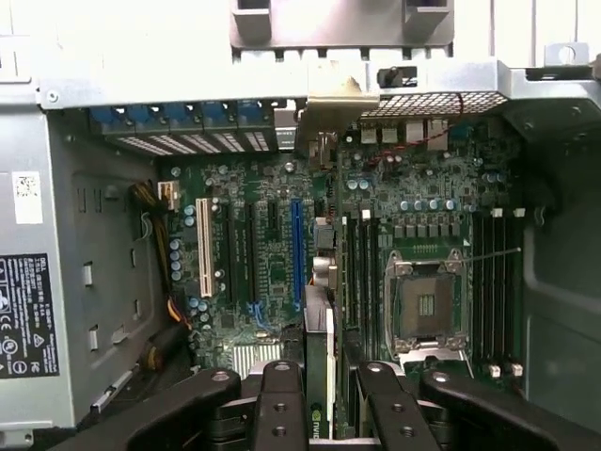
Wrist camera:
- Give the depth of pixel (370, 390) relative to the camera. In m, please. A rough figure will do.
= 0.09
- Please tell me whether pixel (78, 100) or the thin flat black gpu card at (320, 344) is farther from the camera.
= pixel (78, 100)
- Estimate how far from the lens pixel (525, 271) is. In m, please. A rough figure will do.
= 0.34
- Depth estimate for pixel (490, 375), please. In m, please. A rough figure will do.
= 0.34
- distance camera pixel (175, 233)
In m, please. A rough figure will do.
= 0.33
- Is pixel (153, 120) in excess of 0.1 meters from the lens? (Y/N)
= Y
- What depth would a depth sensor at the camera report for pixel (510, 146) (m)? A rough figure will do.
= 0.34
